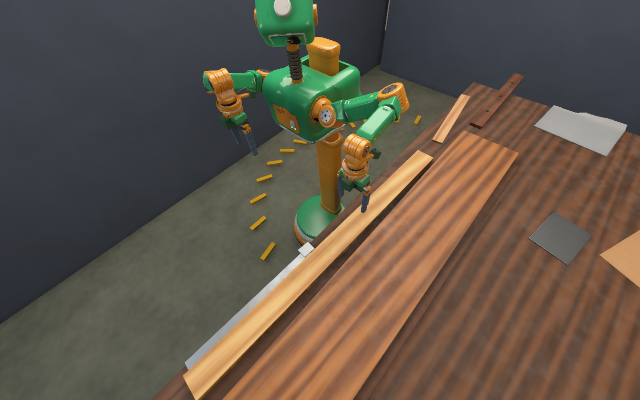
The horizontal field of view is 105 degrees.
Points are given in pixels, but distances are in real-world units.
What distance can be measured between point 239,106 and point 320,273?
1.903 ft

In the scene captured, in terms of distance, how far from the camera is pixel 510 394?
64.0 centimetres

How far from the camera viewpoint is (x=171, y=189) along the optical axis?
77.31 inches

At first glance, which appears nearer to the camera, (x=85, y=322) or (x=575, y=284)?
(x=575, y=284)

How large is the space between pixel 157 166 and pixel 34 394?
1.44 meters

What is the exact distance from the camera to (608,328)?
28.00 inches

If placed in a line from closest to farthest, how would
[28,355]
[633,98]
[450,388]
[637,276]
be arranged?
1. [450,388]
2. [637,276]
3. [28,355]
4. [633,98]

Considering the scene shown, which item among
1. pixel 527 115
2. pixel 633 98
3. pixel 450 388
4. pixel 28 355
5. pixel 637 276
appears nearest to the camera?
pixel 450 388

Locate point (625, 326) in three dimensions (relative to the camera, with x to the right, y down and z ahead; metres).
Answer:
(0.889, 0.368, 0.712)

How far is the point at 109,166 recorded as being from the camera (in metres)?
1.56

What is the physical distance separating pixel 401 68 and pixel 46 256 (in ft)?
11.75

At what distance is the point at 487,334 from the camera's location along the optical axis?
2.365 ft

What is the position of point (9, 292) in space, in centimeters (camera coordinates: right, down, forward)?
(-193.5, 57.7, 152.5)

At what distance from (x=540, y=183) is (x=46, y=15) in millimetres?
2240

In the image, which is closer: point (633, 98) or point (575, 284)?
point (575, 284)

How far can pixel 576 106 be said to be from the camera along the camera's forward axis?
80.65 inches

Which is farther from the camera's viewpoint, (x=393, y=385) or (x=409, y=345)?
(x=409, y=345)

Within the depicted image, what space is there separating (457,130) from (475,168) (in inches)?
11.56

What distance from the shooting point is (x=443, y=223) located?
90.1 cm

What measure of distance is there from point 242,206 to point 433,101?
89.96 inches

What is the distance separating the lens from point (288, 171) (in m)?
2.20

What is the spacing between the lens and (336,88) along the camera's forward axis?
0.86m

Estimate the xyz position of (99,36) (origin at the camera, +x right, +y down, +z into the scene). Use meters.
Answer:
(-1.100, -0.815, 1.220)
